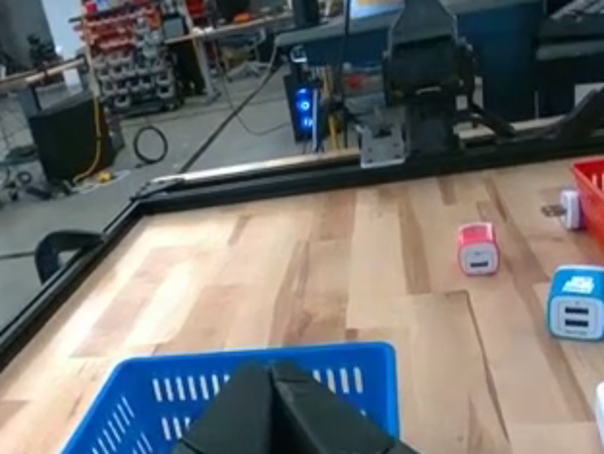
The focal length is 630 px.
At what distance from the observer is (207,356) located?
336 millimetres

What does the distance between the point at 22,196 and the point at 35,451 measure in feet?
14.063

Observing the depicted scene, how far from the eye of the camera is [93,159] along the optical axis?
14.087 ft

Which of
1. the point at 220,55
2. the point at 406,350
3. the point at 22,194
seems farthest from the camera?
the point at 220,55

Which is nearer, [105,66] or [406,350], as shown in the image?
[406,350]

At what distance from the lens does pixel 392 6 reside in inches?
42.51

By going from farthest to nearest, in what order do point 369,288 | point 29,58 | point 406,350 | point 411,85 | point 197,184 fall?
1. point 29,58
2. point 197,184
3. point 411,85
4. point 369,288
5. point 406,350

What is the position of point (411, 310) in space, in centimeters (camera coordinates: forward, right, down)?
(46.5, 7.8, 6.1)

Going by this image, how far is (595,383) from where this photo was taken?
0.361 metres

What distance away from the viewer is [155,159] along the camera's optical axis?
14.164 feet

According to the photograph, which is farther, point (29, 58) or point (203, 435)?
point (29, 58)

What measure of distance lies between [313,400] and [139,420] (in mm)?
280

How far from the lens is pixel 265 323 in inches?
18.86

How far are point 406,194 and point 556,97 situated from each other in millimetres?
435

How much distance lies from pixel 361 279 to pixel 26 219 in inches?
144.56

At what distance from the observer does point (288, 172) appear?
2.647ft

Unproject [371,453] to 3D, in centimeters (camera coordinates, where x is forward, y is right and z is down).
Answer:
(7.1, 0.8, 2.6)

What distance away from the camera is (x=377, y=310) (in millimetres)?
473

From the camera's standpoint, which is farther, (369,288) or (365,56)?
(365,56)

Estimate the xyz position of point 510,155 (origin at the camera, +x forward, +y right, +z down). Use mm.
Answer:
(725, 222, -76)

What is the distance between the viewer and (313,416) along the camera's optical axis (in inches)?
3.20

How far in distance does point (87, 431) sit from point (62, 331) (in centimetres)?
24.8

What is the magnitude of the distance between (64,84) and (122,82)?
0.461 m
